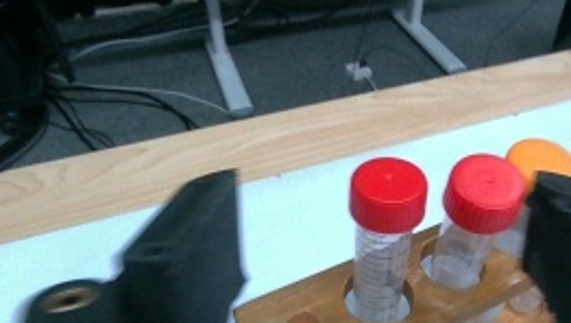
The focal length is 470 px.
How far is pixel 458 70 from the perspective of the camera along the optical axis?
1544 mm

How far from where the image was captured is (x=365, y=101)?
423 mm

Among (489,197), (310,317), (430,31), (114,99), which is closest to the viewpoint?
(489,197)

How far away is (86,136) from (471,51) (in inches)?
51.68

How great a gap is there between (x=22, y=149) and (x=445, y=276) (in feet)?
4.761

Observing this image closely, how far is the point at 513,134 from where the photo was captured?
1.140 feet

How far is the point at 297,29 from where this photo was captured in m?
1.871

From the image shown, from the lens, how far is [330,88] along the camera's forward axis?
5.072 feet

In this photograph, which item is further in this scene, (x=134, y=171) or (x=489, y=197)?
(x=134, y=171)

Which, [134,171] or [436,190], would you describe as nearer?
[436,190]

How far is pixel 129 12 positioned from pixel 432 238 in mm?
2049

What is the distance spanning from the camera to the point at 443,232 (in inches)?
5.33

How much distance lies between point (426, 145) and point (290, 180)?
10.5 centimetres

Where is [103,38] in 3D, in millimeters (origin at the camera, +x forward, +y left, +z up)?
(1836, 654, 446)

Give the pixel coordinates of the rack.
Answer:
(489,297)

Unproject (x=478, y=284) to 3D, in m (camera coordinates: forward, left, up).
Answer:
(0.152, -0.065, -0.042)

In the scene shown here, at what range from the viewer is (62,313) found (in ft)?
0.215

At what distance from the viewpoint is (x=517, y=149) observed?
14.0 centimetres
